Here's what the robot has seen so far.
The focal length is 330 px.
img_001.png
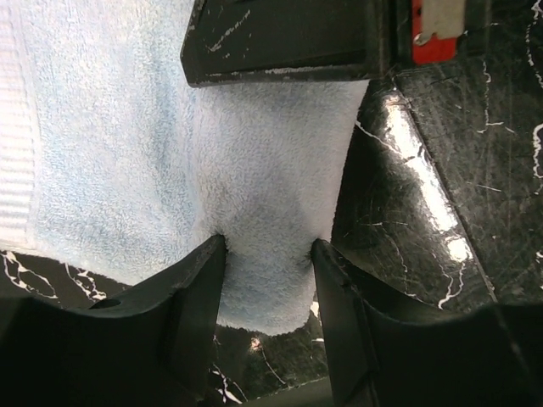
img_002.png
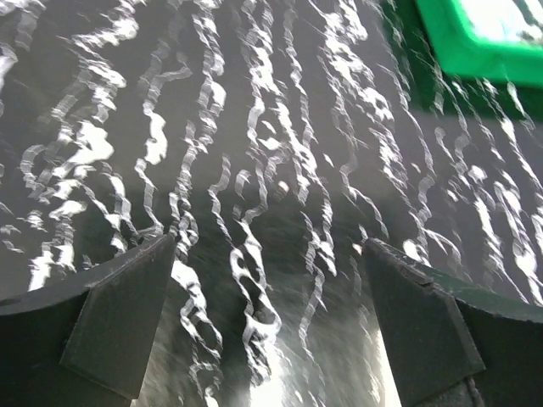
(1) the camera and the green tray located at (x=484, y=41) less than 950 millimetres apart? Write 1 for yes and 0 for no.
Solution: 1
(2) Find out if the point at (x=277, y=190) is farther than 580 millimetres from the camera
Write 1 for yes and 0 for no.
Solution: 0
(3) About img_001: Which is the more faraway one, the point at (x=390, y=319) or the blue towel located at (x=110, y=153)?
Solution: the blue towel located at (x=110, y=153)
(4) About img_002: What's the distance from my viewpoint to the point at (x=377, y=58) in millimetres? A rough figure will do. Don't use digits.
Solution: four hundred nineteen millimetres
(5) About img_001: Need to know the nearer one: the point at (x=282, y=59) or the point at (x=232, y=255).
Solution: the point at (x=282, y=59)
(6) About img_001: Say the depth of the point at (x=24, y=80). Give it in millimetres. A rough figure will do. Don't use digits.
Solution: one hundred sixty-four millimetres
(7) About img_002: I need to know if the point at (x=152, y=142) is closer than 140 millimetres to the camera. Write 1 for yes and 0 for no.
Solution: 0
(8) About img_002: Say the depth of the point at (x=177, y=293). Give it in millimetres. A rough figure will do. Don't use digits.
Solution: two hundred fifty-three millimetres
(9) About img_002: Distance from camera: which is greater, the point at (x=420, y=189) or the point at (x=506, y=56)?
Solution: the point at (x=506, y=56)
